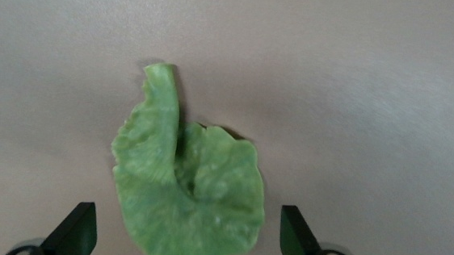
How should the jaws travel relative to themselves to get to the leaf near <188, 179>? Round it. Don't use digits.
left by zero centimetres, up by zero centimetres and forward by five centimetres
